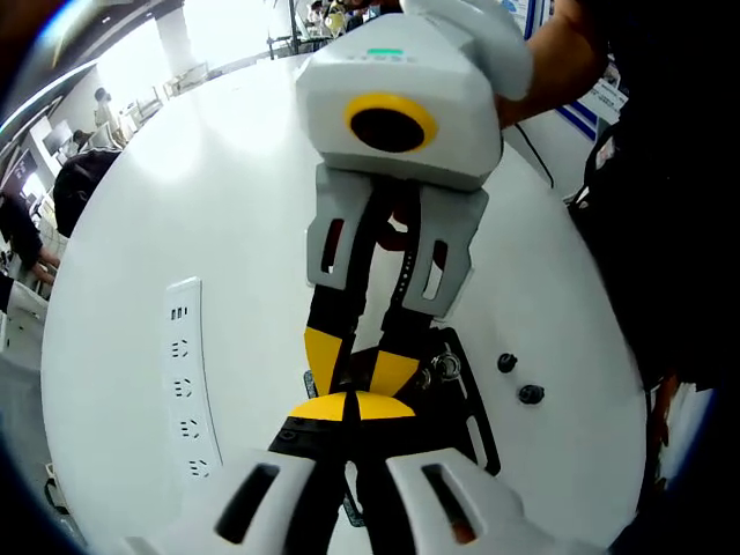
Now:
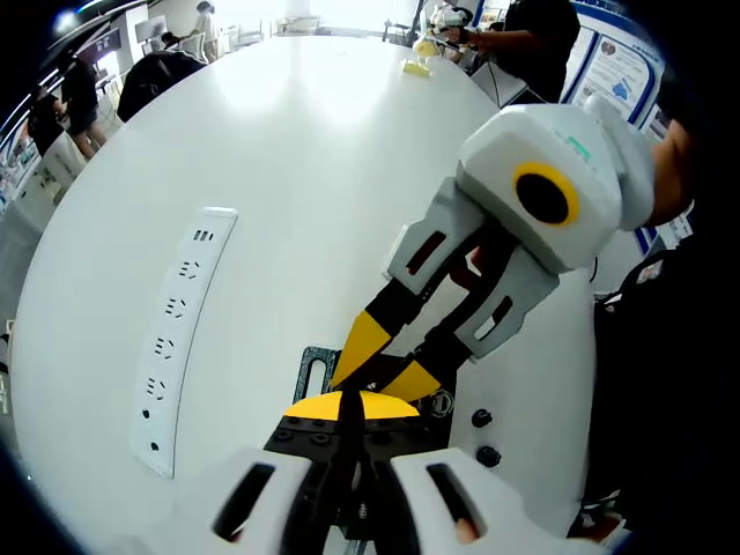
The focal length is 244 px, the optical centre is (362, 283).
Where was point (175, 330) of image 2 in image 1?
[190, 408]
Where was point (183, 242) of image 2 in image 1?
[163, 326]
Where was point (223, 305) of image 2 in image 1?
[222, 368]
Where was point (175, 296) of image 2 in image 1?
[178, 378]
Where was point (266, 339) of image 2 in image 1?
[272, 382]
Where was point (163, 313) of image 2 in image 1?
[174, 396]
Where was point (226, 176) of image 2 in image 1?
[177, 249]
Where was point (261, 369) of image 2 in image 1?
[280, 411]
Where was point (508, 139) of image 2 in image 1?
moved
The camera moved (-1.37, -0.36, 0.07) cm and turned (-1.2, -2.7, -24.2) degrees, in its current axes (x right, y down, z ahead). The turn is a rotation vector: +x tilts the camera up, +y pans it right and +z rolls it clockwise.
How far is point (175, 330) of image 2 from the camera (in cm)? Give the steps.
Match in image 1: (190, 408)
Lens distortion: too large to triangulate
Estimated depth ≈ 17.8 cm
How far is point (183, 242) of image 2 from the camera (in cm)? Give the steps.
Match in image 1: (163, 326)
Lens distortion: too large to triangulate
Estimated depth ≈ 21.7 cm
